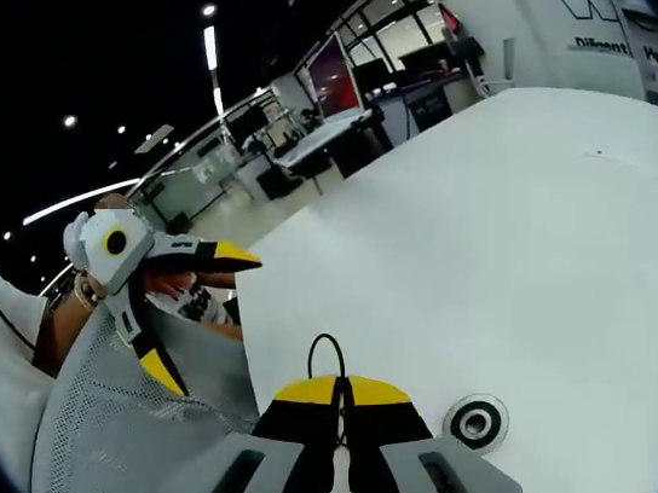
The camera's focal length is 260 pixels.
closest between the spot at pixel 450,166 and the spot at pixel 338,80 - The spot at pixel 450,166
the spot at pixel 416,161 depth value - 19.4 inches
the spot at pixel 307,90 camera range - 184.3 inches
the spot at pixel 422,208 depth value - 13.6 inches
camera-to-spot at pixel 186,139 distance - 185.9 inches
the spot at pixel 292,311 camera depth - 12.3 inches
